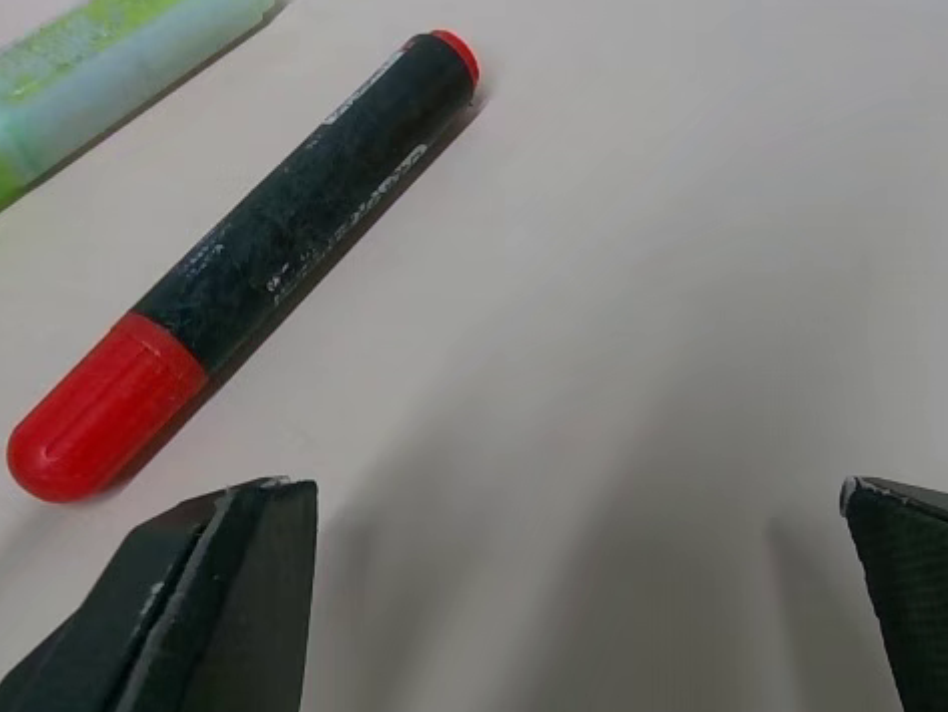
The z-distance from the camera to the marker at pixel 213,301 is 12.8 cm.
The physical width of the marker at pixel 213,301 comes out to 1.6 cm.
